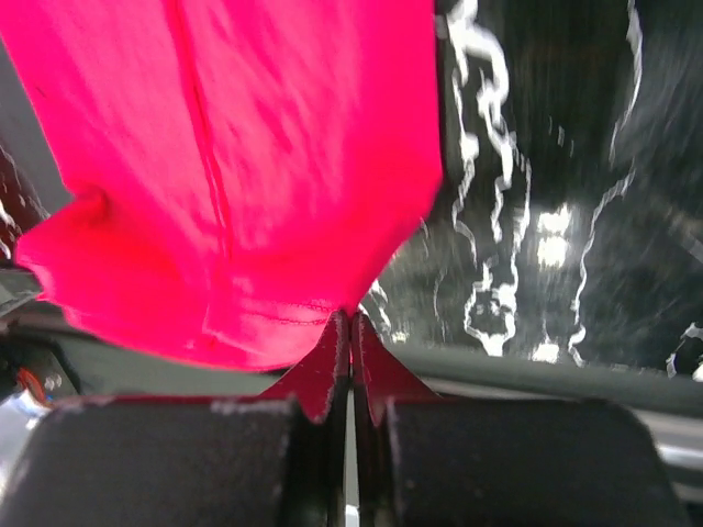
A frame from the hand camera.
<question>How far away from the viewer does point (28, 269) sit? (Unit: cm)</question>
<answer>Approximately 21.0cm</answer>
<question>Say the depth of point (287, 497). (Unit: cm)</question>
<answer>Approximately 3.6cm</answer>
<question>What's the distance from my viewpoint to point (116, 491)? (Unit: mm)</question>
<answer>Approximately 30mm</answer>
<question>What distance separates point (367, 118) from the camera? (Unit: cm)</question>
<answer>Approximately 17.6cm</answer>
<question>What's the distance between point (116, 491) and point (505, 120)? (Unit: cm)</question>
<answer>Approximately 16.5cm</answer>
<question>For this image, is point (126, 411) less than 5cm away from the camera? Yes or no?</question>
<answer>Yes</answer>
